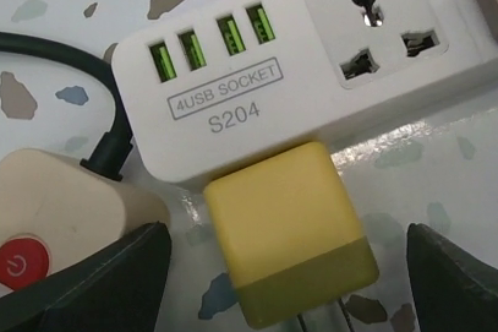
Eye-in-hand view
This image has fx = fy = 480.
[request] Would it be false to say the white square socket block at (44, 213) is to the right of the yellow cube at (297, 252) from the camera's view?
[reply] Yes
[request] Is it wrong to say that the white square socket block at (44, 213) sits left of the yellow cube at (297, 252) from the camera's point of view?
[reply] No
